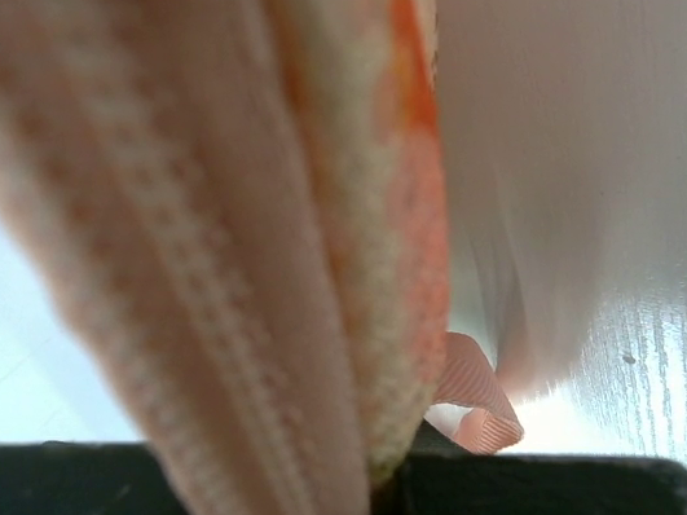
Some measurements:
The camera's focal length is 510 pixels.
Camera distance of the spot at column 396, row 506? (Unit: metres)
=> 0.033 m or so.
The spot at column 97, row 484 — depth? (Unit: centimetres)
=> Maybe 3.2 cm.
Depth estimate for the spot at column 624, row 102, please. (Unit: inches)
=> Roughly 3.3 in from the viewpoint.
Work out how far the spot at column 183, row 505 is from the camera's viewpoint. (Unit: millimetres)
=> That's 32 mm.
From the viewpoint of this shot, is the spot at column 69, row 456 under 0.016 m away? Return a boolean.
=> False
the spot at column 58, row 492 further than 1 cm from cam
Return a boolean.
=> True
